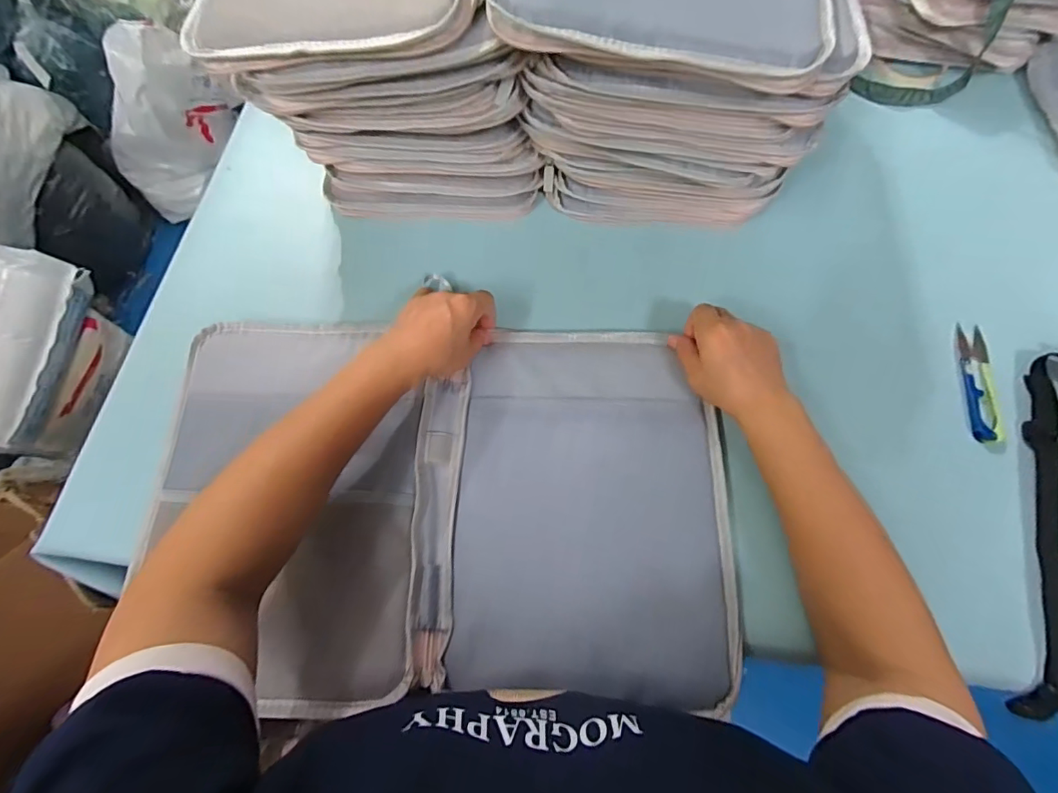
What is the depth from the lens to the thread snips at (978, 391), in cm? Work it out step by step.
Opposite edges: (960, 324), (983, 444)
True span across the view ~ 11.2 cm
Span in pixels = sqrt((983 - 960)**2 + (444 - 324)**2) = 122 px
Focal length ~ 490 px
Depth = focal length * true span / span in pixels = 490 * 11.2 / 122 = 45.0 cm
